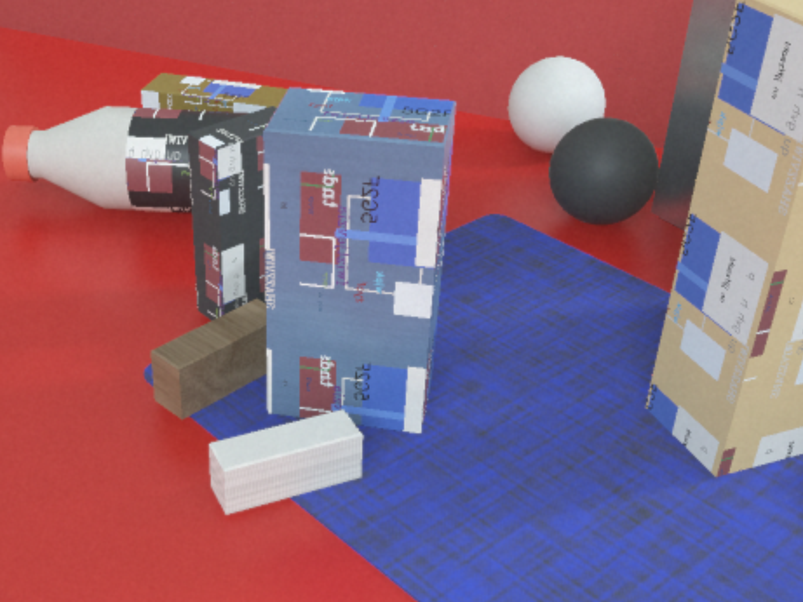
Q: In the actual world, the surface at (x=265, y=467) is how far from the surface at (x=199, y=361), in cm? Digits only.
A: 6.5
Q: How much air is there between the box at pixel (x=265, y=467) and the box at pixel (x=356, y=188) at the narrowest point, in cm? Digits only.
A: 1.8
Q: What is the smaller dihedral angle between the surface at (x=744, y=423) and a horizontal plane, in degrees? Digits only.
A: 90
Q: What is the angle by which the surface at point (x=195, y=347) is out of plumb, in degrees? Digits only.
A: 89
